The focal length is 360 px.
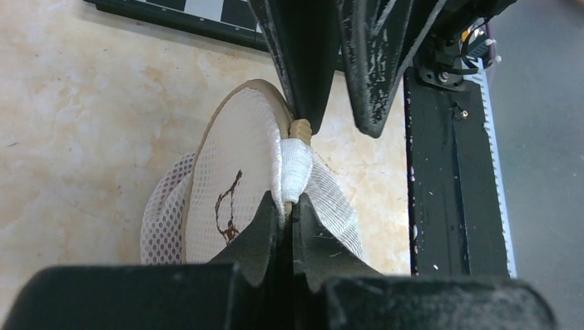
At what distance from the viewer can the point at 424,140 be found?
1.368ft

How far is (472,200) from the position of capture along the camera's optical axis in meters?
0.407

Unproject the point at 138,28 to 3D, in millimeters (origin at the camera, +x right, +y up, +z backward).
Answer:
(-149, 133, -343)

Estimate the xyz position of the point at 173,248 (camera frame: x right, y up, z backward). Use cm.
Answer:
(-8.0, -5.6, -24.4)

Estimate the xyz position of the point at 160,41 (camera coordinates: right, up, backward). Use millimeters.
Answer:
(-128, 121, -347)

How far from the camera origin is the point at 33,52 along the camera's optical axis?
0.302 metres

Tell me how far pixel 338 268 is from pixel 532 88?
575mm

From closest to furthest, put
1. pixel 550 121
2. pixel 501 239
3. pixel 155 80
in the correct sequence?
pixel 155 80
pixel 501 239
pixel 550 121

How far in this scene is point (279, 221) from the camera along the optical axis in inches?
4.55

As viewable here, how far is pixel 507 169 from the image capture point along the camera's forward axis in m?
0.445

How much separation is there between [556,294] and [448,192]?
0.539ft

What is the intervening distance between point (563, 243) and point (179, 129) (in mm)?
460

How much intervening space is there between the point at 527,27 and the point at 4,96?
2.285 feet

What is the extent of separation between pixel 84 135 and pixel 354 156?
0.253m

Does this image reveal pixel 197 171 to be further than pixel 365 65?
Yes

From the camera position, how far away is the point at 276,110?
0.154 meters

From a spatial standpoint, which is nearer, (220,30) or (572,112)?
(220,30)

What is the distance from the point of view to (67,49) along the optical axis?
31.3 cm

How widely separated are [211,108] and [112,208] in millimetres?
124

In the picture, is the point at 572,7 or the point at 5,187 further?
the point at 572,7

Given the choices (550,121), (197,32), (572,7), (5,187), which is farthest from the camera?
(572,7)

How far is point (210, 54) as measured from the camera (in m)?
0.361

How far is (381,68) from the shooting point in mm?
129
